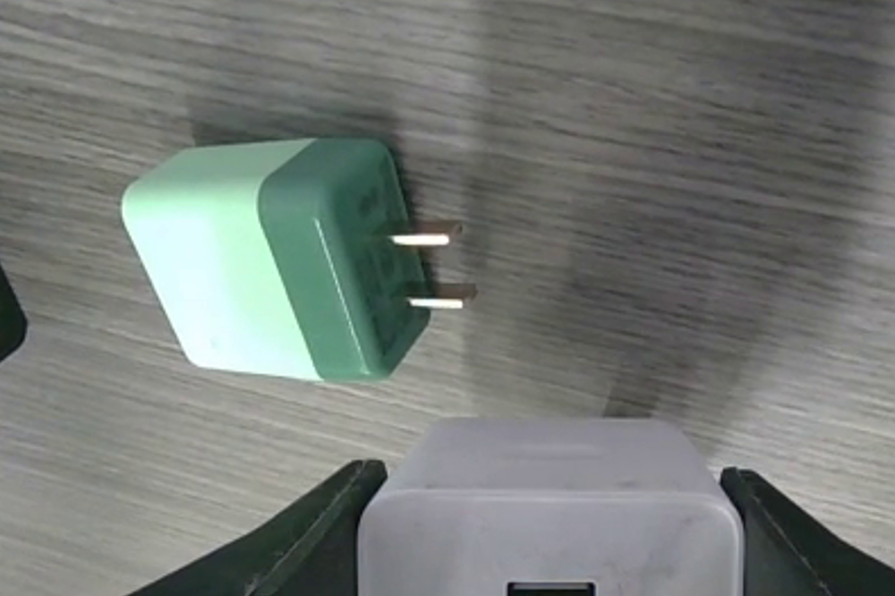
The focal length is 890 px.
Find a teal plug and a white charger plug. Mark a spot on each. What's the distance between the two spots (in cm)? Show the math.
Teal plug: at (279, 250), depth: about 14.8 cm
White charger plug: at (547, 558), depth: about 12.0 cm
Gap in the image plane: about 6.4 cm
Depth gap = 14.8 - 12.0 = 2.8 cm
Distance = sqrt(gap in the image plane^2 + depth gap^2) = sqrt(6.4^2 + 2.8^2) = 7.0 cm
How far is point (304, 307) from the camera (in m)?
0.154
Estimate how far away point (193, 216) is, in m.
0.150
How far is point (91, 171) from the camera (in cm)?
18.5
